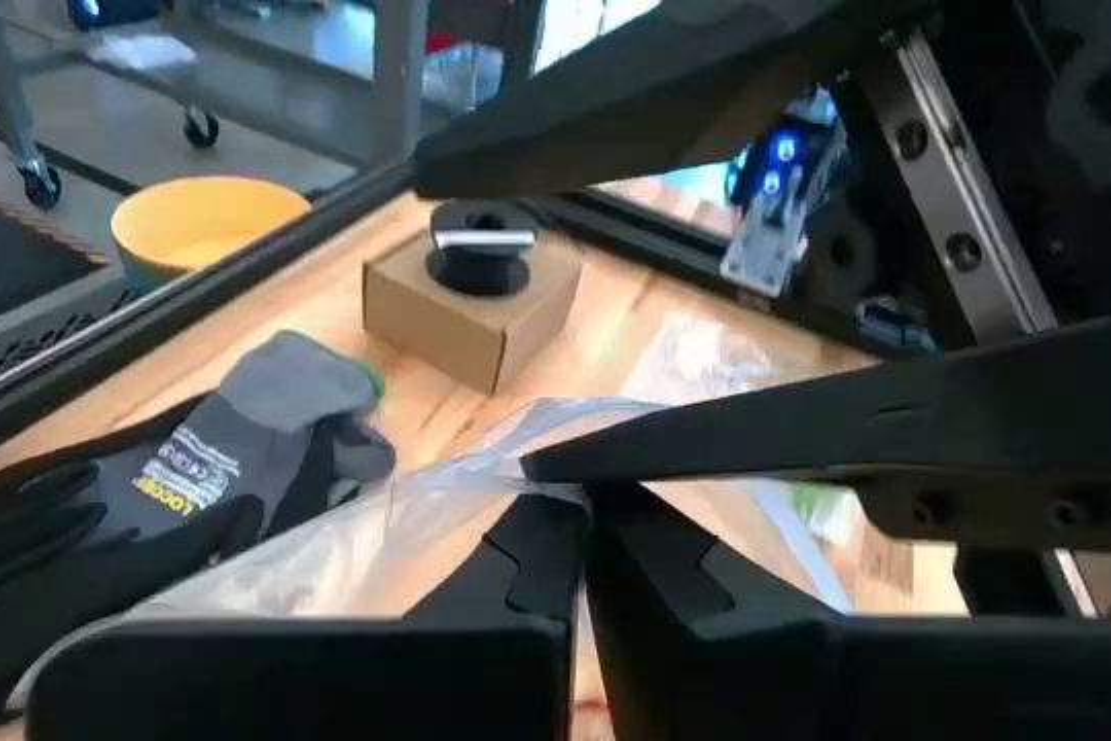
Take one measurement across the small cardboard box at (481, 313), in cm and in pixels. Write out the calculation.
Real span ≈ 13.5 cm
Opposite edges: (363, 308), (564, 318)
Span in pixels = √((564 - 363)² + (318 - 308)²) = 201 px
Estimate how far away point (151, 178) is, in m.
2.11
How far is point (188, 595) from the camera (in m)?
0.26
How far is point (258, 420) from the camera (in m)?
0.35
